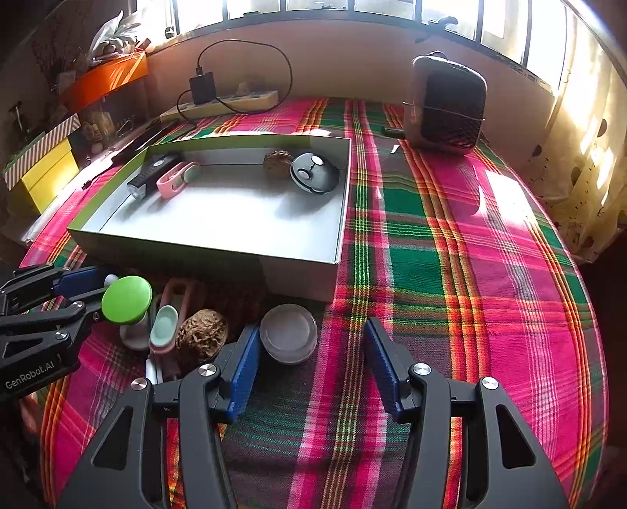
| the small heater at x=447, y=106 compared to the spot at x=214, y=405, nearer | the spot at x=214, y=405 |
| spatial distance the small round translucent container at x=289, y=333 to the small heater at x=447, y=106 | 302 mm |
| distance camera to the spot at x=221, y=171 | 224 mm |
